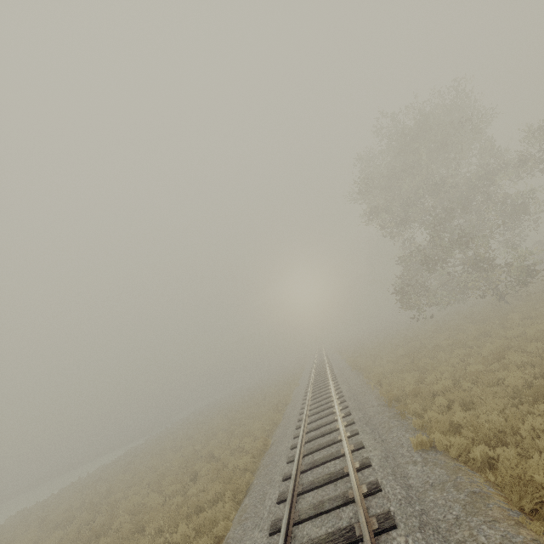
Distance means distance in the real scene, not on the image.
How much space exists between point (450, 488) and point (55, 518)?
858 inches

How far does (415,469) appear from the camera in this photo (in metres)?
5.91

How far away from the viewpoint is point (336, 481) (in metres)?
6.51

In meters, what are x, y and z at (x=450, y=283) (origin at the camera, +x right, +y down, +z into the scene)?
(15.95, 1.02, 24.25)

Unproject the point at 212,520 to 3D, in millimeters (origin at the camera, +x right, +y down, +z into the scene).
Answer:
(-1718, 7230, 7910)

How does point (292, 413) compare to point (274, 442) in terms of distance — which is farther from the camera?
point (292, 413)

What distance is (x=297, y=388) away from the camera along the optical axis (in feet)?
78.1

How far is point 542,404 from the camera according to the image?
6.23m

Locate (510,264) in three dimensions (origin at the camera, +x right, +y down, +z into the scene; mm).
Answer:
(15066, -457, 17188)

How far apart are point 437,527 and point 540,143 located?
919 inches

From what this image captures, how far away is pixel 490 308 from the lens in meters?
20.9

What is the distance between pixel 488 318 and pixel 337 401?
1317 cm

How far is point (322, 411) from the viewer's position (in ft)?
41.9

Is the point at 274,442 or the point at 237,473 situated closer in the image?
the point at 237,473

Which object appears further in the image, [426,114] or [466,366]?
[426,114]

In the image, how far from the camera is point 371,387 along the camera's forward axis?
14.2 meters

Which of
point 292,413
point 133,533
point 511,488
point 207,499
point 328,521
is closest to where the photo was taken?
point 511,488

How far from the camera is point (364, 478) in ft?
20.1

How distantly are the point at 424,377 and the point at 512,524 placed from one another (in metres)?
9.02

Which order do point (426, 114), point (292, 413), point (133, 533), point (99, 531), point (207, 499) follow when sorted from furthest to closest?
point (426, 114) → point (292, 413) → point (99, 531) → point (133, 533) → point (207, 499)

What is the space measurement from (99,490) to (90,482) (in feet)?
21.1

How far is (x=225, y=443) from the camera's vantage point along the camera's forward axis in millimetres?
16078
